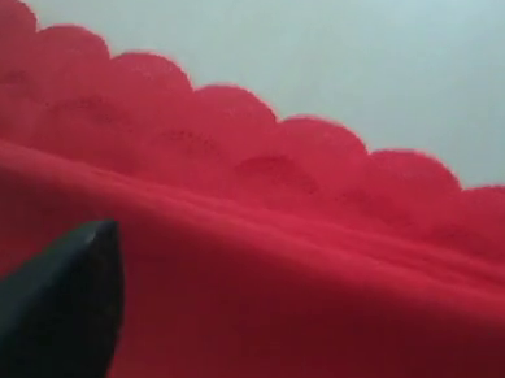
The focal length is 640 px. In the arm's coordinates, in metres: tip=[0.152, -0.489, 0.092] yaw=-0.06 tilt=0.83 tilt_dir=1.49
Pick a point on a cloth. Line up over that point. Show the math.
Cloth: at (296, 337)
Spot straight below the gripper: (316, 337)
Error right in the image ≈ -0.006 m
Error up in the image ≈ 0.001 m
Image right, in the arm's axes = (cos(yaw), sin(yaw)) = (cos(-0.06), sin(-0.06)) = (0.998, -0.060)
Image up, in the arm's axes = (-sin(yaw), cos(yaw)) = (0.060, 0.998)
Move = error right × image right + error up × image up = -0.006 × (0.998, -0.060) + 0.001 × (0.060, 0.998) = (-0.006, 0.001) m
New position = tip + move = (0.152, -0.489) + (-0.006, 0.001) = (0.146, -0.488) m
Length of the move = √((-0.006)² + 0.001²) = 0.006 m
Lined up already (within 0.02 m)? 0.006 < 0.02, so yes
